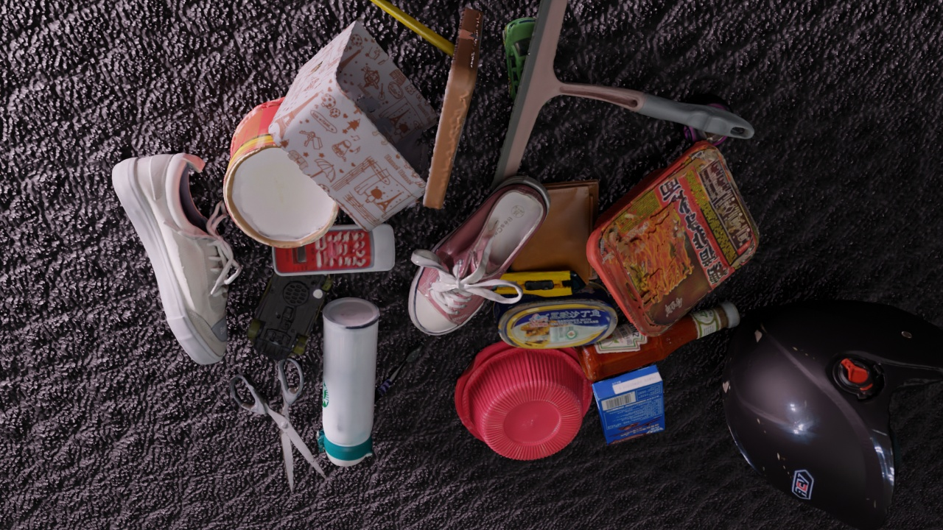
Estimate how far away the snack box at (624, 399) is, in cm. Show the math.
Opposite edges: (599, 413), (663, 396)
Real size across the line of sight: about 8.9 cm
Size in pixels = sqrt((663 - 599)^2 + (413 - 396)^2) = 66 px
Focal length: about 680 px
Depth = focal length * real size / size in pixels = 680 * 8.9 / 66 = 91.7 cm
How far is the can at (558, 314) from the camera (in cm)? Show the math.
Opposite edges: (498, 332), (615, 309)
Real size across the line of sight: about 14.8 cm
Size in pixels = sqrt((615 - 498)^2 + (332 - 309)^2) = 119 px
Depth = focal length * real size / size in pixels = 680 * 14.8 / 119 = 84.6 cm
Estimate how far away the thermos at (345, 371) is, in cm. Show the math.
Opposite edges: (350, 297), (346, 466)
Real size across the line of sight: about 21.2 cm
Size in pixels = sqrt((350 - 346)^2 + (466 - 297)^2) = 169 px
Depth = focal length * real size / size in pixels = 680 * 21.2 / 169 = 85.3 cm
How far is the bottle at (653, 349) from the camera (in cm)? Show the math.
Opposite edges: (580, 363), (738, 310)
Real size across the line of sight: about 21.2 cm
Size in pixels = sqrt((738 - 580)^2 + (363 - 310)^2) = 167 px
Depth = focal length * real size / size in pixels = 680 * 21.2 / 167 = 86.3 cm
